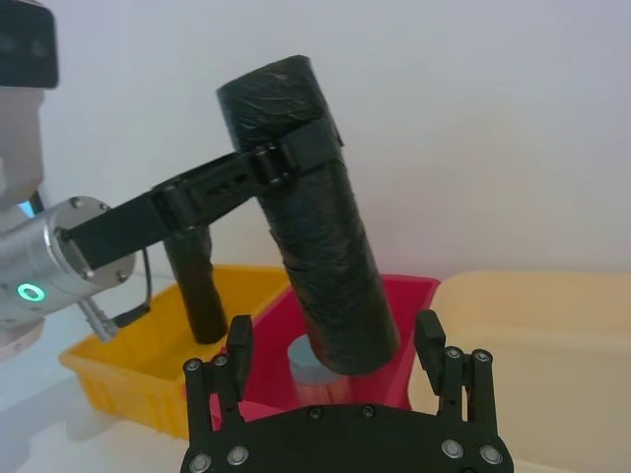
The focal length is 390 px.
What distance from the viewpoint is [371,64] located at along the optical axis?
472 millimetres

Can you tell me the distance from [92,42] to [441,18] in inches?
21.79

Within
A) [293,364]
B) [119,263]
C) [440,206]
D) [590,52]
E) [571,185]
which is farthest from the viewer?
[440,206]

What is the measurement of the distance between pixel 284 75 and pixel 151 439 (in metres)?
0.370

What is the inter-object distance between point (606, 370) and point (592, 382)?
26mm

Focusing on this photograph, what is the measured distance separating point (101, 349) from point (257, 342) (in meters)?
0.192

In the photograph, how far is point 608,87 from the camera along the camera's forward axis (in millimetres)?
388

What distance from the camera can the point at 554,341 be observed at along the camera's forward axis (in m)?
0.421

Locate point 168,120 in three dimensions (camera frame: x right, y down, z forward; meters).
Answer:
(-0.240, -0.187, 0.629)

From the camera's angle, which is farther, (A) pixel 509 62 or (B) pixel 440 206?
(B) pixel 440 206

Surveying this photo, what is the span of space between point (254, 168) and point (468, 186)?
0.375 metres

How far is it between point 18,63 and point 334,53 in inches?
14.36

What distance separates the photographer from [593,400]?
1.125ft

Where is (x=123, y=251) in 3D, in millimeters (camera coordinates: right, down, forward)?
(-100, 8, 202)

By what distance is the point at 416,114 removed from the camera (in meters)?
0.472

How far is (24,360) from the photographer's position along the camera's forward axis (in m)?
0.542

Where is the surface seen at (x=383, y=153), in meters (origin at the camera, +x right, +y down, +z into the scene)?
(0.087, -0.107, 0.505)

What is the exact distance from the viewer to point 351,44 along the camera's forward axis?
1.555 ft

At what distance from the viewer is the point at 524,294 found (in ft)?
1.407

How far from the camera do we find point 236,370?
143 millimetres

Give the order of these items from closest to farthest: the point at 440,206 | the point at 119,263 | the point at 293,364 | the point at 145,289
the point at 119,263, the point at 293,364, the point at 440,206, the point at 145,289

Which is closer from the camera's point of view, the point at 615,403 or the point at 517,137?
the point at 615,403

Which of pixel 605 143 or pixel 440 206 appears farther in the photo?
pixel 440 206
